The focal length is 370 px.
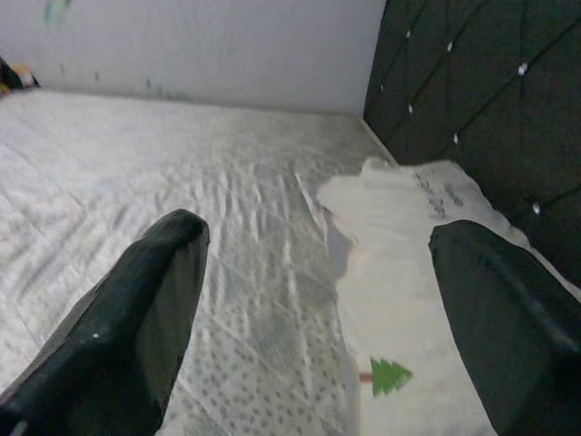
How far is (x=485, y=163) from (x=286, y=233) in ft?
1.377

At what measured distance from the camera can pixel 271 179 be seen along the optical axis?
0.962 meters

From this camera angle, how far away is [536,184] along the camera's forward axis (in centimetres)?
60.3

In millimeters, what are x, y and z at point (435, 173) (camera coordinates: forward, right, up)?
(694, 273, 76)

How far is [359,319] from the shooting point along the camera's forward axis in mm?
471

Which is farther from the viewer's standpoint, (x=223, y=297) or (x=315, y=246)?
(x=315, y=246)

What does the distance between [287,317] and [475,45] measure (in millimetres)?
678

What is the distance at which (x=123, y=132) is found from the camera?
112.1 cm

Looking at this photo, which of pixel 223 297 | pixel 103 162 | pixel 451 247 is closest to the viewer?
pixel 451 247

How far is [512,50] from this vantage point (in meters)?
0.671

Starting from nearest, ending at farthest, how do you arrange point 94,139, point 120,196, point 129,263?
point 129,263
point 120,196
point 94,139

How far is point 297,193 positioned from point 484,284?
83.5cm

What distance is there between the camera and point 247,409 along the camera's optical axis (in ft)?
1.477

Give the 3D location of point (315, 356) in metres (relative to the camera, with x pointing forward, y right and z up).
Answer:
(0.525, 0.036, -0.203)

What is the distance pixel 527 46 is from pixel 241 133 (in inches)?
31.98

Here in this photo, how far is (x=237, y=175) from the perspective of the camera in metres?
0.961

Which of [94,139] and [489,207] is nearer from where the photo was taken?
[489,207]

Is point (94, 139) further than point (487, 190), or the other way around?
point (94, 139)

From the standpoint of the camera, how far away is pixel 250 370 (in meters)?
0.494

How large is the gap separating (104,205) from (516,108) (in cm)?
82.0

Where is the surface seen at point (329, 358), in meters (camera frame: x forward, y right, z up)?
(0.525, 0.055, -0.205)

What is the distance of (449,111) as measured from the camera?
860mm

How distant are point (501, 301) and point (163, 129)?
4.011 ft
